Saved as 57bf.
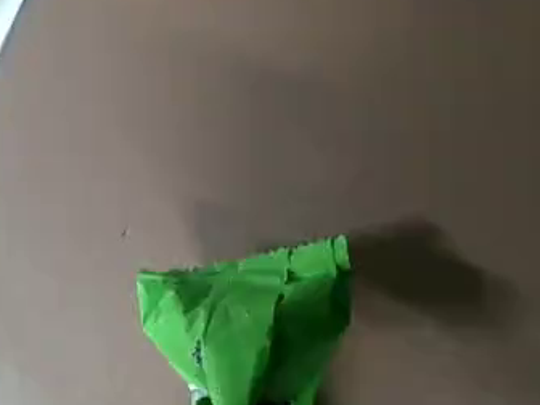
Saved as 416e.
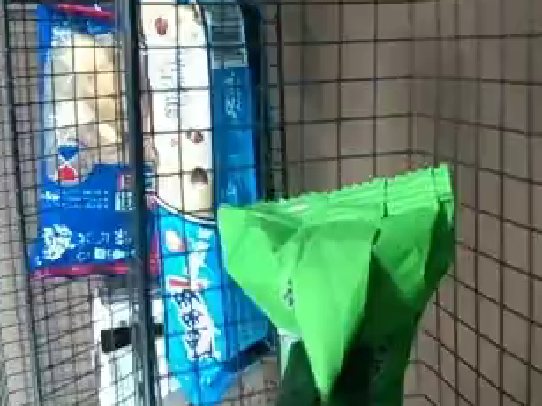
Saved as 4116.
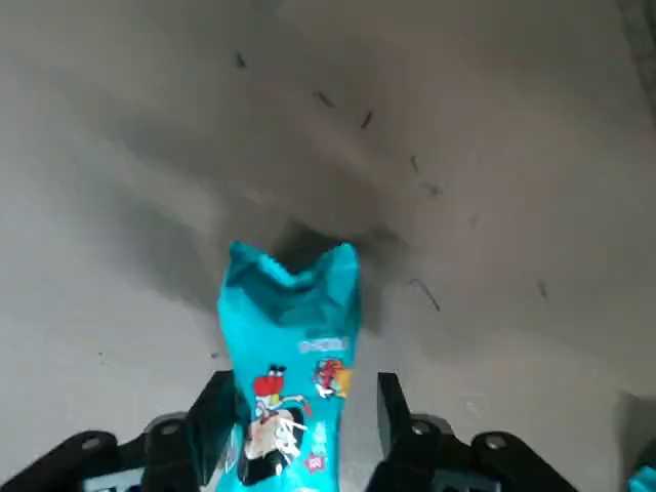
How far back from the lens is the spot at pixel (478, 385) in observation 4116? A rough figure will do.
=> 19 cm
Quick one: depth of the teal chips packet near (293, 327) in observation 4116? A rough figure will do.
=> 13 cm
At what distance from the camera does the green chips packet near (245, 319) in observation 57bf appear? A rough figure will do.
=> 14 cm
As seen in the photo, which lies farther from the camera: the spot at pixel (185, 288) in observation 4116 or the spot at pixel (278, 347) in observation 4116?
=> the spot at pixel (185, 288) in observation 4116
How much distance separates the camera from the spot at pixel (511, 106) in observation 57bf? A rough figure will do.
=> 18 cm
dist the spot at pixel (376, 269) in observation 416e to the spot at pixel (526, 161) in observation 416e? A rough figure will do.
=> 56 cm
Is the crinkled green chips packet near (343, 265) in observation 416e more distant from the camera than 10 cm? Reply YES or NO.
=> YES
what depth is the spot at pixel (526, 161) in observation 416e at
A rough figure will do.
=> 66 cm
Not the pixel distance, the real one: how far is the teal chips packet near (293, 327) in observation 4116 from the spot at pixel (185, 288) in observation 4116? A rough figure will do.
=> 6 cm
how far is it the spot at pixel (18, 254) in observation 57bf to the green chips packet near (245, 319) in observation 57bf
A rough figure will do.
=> 13 cm
